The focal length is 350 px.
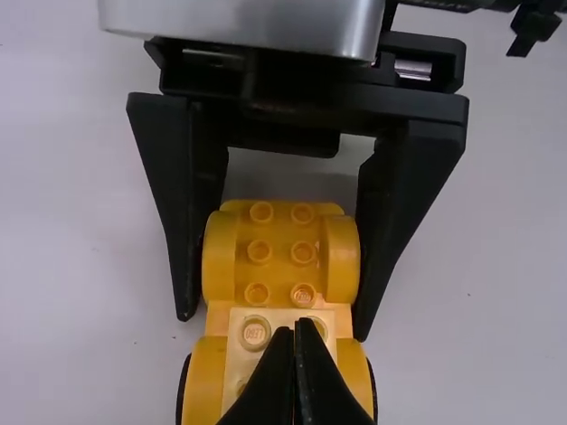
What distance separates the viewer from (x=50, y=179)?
0.166 m

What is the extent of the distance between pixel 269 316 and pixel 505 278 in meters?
0.117

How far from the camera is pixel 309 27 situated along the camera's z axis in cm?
6.8

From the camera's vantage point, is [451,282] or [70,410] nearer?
[70,410]

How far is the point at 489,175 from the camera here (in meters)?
0.185

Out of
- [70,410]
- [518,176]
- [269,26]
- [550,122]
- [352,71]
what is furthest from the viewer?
[550,122]

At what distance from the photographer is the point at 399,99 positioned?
10.0 cm

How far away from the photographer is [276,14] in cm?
6.7

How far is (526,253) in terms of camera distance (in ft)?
0.536

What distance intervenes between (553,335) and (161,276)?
0.167 m

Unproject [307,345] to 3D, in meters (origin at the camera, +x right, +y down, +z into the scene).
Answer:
(0.005, 0.029, 0.077)

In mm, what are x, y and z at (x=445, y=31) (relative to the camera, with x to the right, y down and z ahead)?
(114, -128, 245)

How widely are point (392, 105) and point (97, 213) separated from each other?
0.434 ft

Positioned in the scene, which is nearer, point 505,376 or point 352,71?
point 352,71

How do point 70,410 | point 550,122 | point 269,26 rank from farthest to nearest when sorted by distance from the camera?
point 550,122 → point 70,410 → point 269,26

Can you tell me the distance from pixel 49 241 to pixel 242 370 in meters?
0.108

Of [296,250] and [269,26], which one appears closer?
[269,26]

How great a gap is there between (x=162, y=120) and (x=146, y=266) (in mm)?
69

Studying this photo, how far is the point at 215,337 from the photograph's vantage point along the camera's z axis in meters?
0.106

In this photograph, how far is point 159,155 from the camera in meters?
0.109

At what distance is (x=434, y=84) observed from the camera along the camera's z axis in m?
0.108

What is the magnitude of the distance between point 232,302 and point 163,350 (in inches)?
1.72

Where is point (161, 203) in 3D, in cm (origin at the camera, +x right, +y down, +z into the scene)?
(-3.9, -0.3, 11.5)
